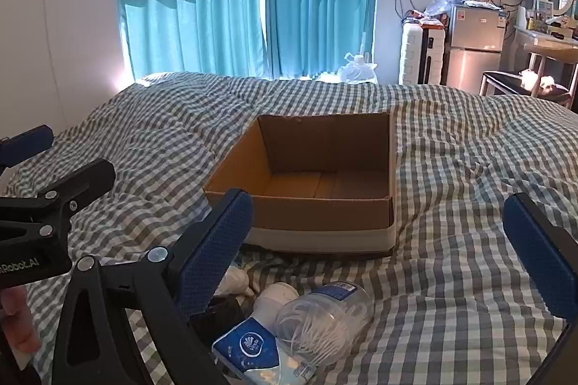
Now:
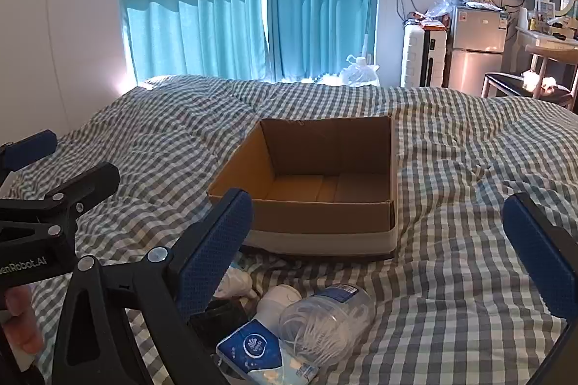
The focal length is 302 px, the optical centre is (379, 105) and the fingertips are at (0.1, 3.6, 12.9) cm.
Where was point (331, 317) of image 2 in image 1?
[329, 316]
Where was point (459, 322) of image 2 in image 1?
[459, 321]
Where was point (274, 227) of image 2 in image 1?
[271, 224]
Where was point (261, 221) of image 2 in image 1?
[258, 218]
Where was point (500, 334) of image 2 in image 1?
[500, 332]
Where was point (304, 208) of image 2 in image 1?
[301, 205]
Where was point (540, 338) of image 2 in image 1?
[541, 337]
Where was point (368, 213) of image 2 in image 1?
[366, 210]
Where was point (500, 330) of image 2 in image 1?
[500, 328]
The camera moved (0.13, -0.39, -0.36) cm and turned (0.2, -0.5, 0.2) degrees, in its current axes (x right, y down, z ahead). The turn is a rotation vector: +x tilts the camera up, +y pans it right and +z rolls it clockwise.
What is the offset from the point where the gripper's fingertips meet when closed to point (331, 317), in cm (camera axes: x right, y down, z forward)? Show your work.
Same point in image 1: (329, 316)
Lens distortion: too large to triangulate
Depth ~ 21.6 cm
Right of the camera ~ -4.2 cm
Down from the camera ~ 18.8 cm
From the fingertips = (right, down, depth) - fingertips = (-4.2, 18.8, 21.6) - (0.1, 3.6, 12.9) = (-4.3, 15.2, 8.7) cm
Would closing now pinch that exact spot? no
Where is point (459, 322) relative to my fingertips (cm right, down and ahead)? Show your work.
Same point in image 1: (459, 321)
Lens distortion: too large to triangulate
Depth ~ 20.3 cm
Right of the camera ~ 6.9 cm
Down from the camera ~ 18.7 cm
From the fingertips = (right, down, depth) - fingertips = (6.9, 18.7, 20.3) - (0.1, 3.6, 12.9) = (6.8, 15.1, 7.4) cm
Would closing now pinch that exact spot? no
